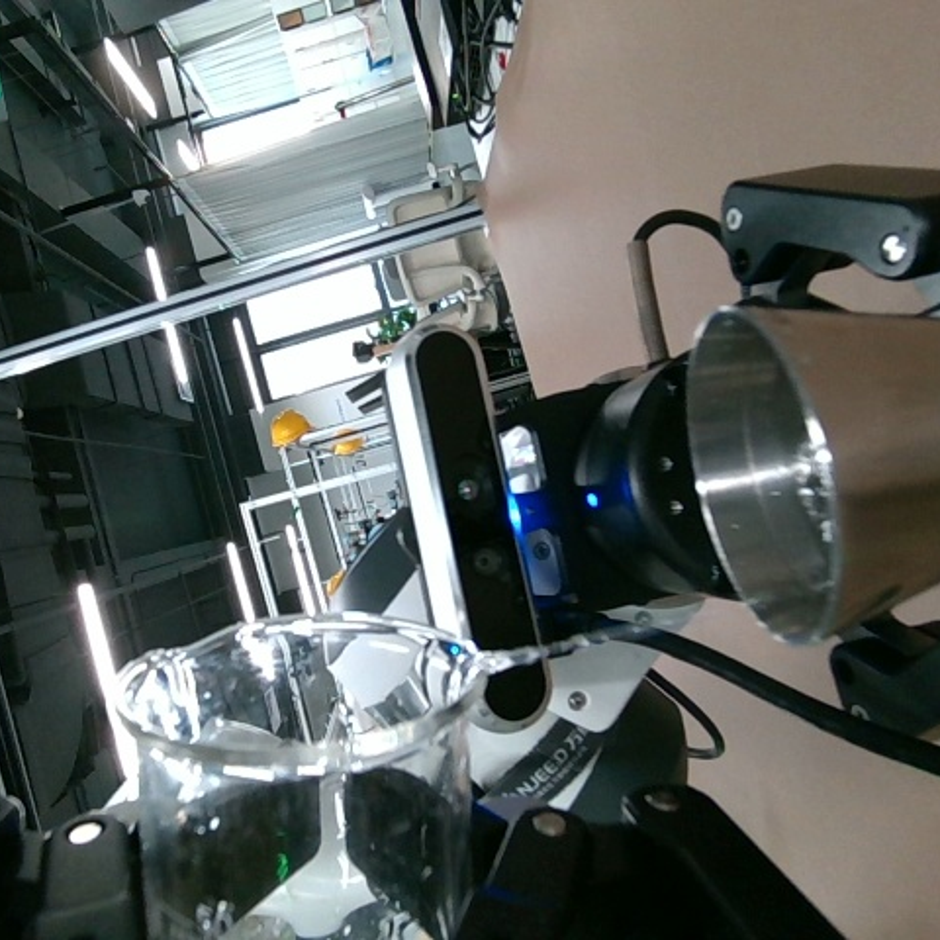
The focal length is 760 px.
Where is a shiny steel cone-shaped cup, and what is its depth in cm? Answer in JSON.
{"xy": [848, 431], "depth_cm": 11.1}
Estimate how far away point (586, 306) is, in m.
0.837
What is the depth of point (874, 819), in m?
0.499
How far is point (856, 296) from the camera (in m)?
0.356
